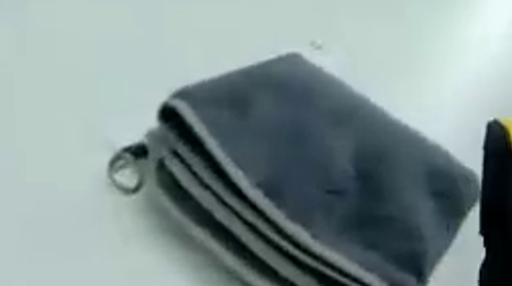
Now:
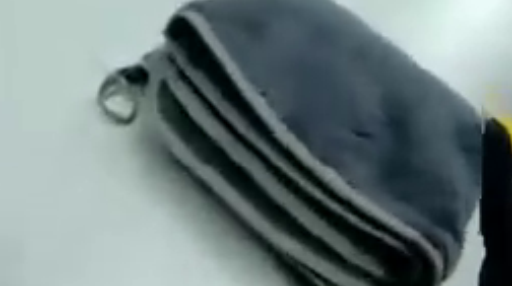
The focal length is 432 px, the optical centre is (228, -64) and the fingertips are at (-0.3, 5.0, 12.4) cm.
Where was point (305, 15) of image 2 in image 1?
[286, 87]
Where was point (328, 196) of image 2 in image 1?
[298, 250]
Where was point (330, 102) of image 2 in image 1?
[303, 165]
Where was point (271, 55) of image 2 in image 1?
[251, 130]
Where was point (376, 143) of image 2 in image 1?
[346, 198]
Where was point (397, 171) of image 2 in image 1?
[366, 221]
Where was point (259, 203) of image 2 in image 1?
[244, 257]
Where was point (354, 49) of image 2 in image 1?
[330, 114]
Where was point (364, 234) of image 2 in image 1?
[333, 280]
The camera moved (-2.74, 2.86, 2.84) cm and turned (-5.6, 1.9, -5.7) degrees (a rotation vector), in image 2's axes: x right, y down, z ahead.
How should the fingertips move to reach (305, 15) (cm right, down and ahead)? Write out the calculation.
Match in image 1: (286, 87)
Lens distortion: small
Without the rotation = (286, 87) rotated by (5.6, -1.9, 5.7) degrees = (257, 45)
Parallax in x = 257 - 305 = -48 px
Pixels from centre = 257 - 228 = 29 px
Depth = (focal length · move right - pixels from centre · move ahead) / parallax = (432 · (-2.74) - 29 · 2.84) / (-48) = (-1183.68 - 82.36) / (-48) = -1266.04 / (-48) = 26.4 cm
Right of the camera ≈ 4.8 cm
Down from the camera ≈ 4.9 cm
Offset = (right, down, depth) - fingertips = (4.8, 4.9, 26.4) - (-0.3, 5.0, 12.4) = (5.1, -0.1, 14.0) cm
If I closed now, would that point be between the fingertips? no
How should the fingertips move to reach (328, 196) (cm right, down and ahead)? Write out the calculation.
Match in image 1: (298, 250)
Lens distortion: too large to triangulate
Depth by eye ≈ 15.0 cm
Right of the camera ≈ 4.1 cm
Down from the camera ≈ 10.7 cm
Offset = (right, down, depth) - fingertips = (4.1, 10.7, 15.0) - (-0.3, 5.0, 12.4) = (4.4, 5.7, 2.6) cm
If I closed now, would that point be between the fingertips? no
